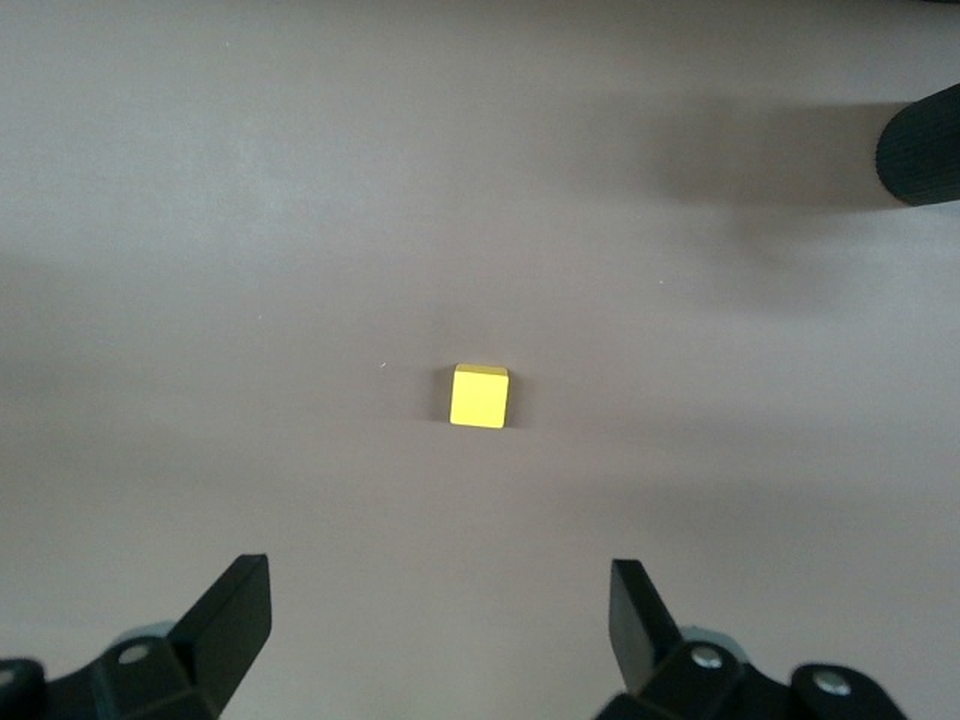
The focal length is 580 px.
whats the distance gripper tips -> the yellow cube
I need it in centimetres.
approx. 37.4 cm
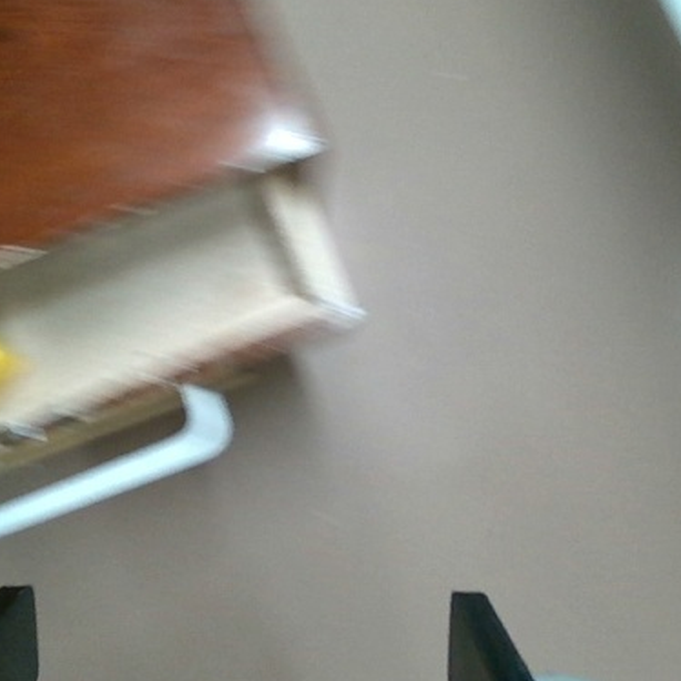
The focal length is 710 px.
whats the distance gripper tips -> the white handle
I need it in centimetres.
approx. 23.1 cm
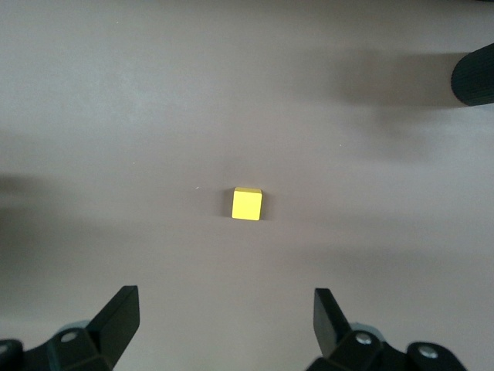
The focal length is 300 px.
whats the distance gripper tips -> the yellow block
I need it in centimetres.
approx. 37.3 cm
